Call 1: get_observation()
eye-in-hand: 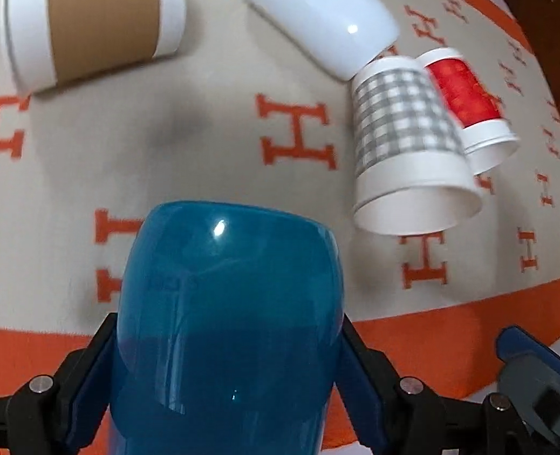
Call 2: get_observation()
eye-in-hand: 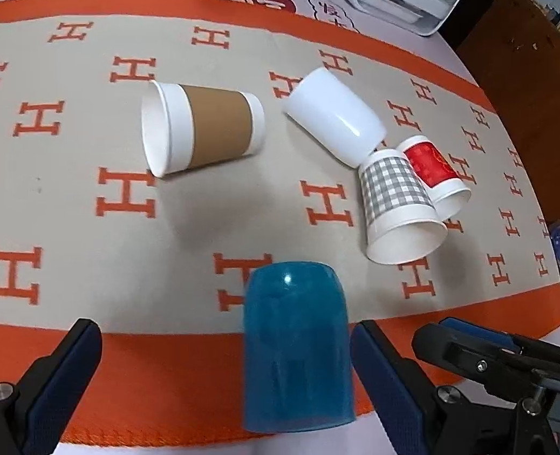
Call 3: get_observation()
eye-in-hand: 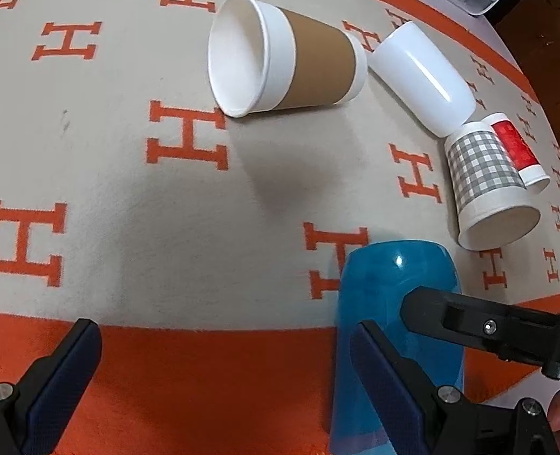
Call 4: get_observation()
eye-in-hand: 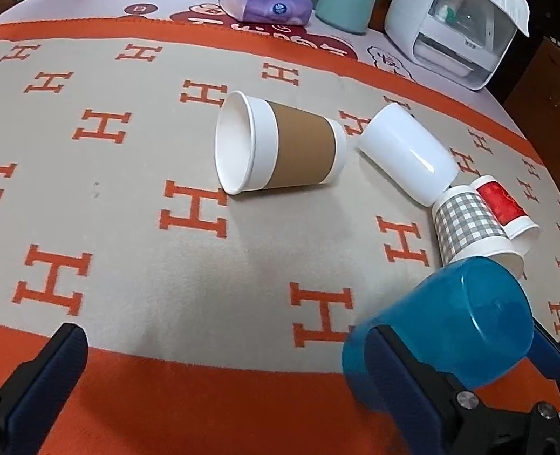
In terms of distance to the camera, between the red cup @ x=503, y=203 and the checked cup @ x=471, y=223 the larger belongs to the red cup.
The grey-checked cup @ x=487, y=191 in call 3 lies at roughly two hundred two millimetres from the camera.
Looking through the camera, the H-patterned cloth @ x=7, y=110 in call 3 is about one hundred thirty-nine millimetres away.
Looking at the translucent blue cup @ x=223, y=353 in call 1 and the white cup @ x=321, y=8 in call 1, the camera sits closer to the translucent blue cup.
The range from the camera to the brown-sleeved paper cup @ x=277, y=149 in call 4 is two hundred eight millimetres.
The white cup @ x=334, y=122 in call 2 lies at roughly two hundred ninety-four millimetres from the camera.
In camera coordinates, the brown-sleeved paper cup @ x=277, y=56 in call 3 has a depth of one hundred forty-eight millimetres.
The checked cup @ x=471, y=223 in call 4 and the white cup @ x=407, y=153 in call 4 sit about eighty-seven millimetres from each other.
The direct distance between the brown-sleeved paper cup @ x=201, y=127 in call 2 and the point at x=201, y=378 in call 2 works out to one hundred seventy-one millimetres.
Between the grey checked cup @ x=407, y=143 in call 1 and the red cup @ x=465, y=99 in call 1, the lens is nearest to the grey checked cup.
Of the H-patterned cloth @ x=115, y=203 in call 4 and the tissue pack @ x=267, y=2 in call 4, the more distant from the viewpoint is the tissue pack.
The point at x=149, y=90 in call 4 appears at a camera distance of two hundred ninety-three millimetres.
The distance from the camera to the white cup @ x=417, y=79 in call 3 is two hundred thirty-three millimetres.
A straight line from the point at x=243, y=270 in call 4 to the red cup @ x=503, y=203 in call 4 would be two hundred fifty-two millimetres long.
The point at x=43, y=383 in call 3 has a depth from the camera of sixty-three millimetres.
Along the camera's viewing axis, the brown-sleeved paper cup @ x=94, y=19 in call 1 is one hundred four millimetres out.
